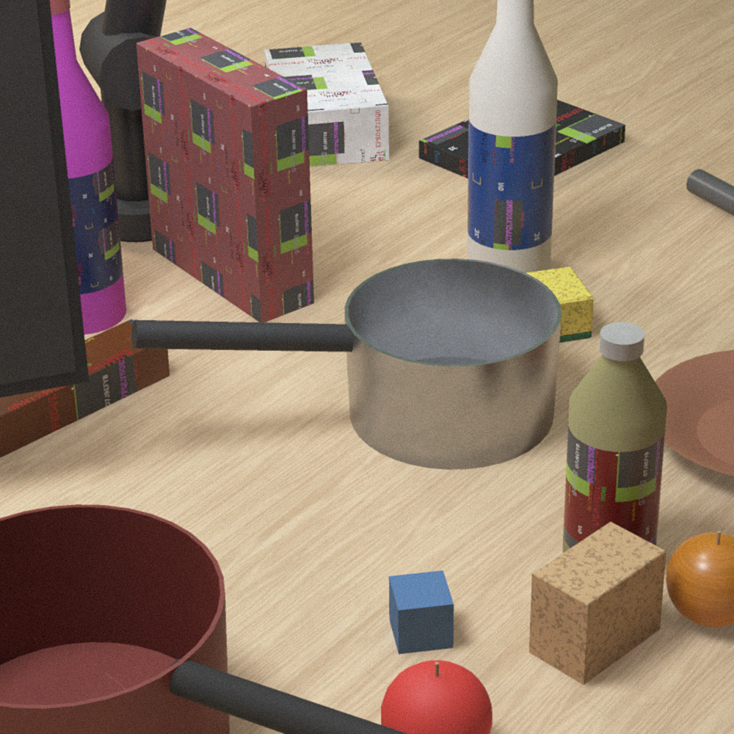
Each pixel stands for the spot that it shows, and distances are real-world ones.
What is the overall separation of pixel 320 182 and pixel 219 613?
0.833 m

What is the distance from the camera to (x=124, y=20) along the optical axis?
5.759 ft

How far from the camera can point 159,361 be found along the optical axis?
5.342 ft

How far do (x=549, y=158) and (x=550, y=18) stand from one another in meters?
0.648

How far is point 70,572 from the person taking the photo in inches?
51.66

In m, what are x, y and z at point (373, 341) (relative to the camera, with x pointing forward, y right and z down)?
(1.614, 0.005, -0.021)

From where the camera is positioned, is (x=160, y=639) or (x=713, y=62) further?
(x=713, y=62)

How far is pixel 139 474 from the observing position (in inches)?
59.89

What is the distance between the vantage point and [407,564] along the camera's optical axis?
55.87 inches

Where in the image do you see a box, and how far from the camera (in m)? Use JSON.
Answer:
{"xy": [228, 172], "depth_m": 1.673}

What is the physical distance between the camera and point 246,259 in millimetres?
1697

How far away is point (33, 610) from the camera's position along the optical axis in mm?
1319

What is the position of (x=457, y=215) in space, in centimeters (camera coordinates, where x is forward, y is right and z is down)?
(188.7, 8.7, -14.5)

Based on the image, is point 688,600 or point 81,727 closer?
point 81,727

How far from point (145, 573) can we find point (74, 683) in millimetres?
88

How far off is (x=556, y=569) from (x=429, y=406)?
0.232m

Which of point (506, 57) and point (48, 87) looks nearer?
point (48, 87)

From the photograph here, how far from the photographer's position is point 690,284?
1.765m
